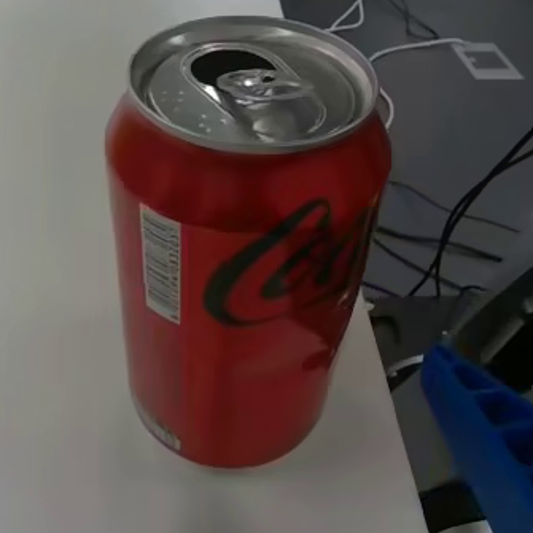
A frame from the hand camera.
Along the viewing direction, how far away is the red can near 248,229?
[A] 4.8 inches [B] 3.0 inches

A

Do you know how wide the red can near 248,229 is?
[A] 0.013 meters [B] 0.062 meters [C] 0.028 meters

B

